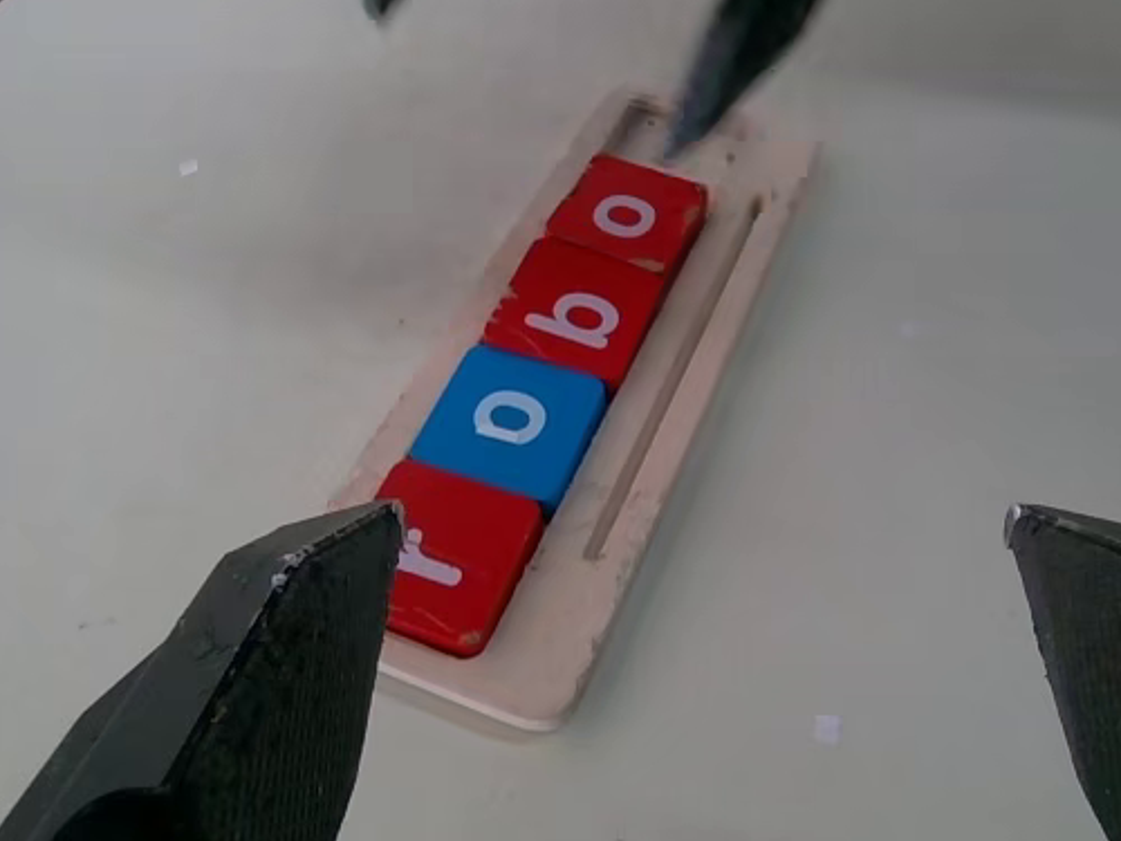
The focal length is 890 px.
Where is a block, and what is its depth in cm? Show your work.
Position in the image: (510, 424)
Endpoints: (443, 393), (584, 450)
Apparent size = √((584 - 443)² + (450 - 393)²) = 152 px
Physical size ≈ 3.3 cm
Distance = focal length · physical size / apparent size = 890 · 3.3 / 152 = 19.3 cm
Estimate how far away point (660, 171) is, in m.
0.222
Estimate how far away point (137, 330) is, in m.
0.209
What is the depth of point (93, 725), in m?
0.062
